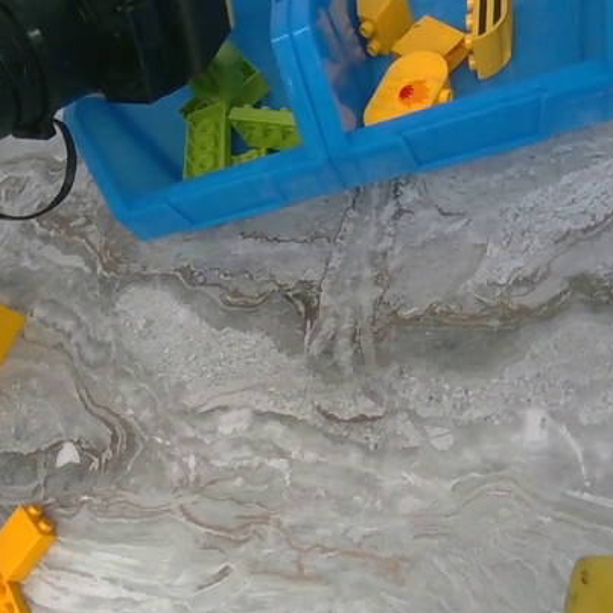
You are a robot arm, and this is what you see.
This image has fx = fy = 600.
[request] Would tapping the small orange brick at (26, 536) from the left move it closer to the middle of the image?
[reply] yes
[request] If the goal is to get the blue bin at (566, 79) nearer the photo's vertical midline, should I tap its left or right side?
[reply] right
